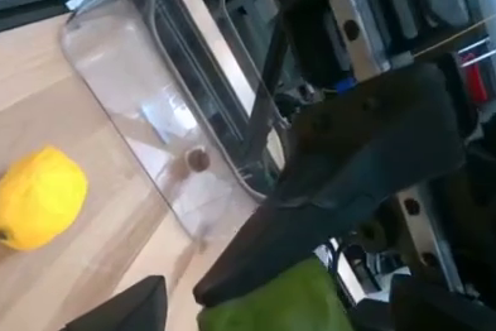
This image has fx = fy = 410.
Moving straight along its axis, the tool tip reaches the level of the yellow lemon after 4.7 in.
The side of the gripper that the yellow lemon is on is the left.
